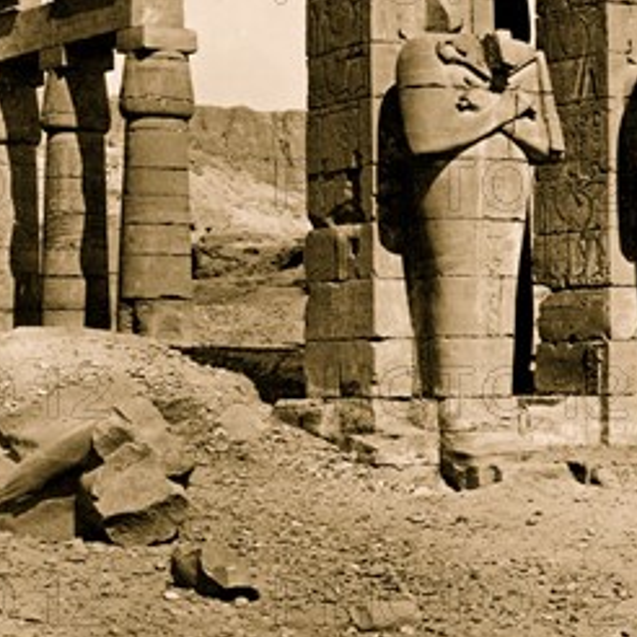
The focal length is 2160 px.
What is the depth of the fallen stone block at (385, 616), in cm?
1155.5
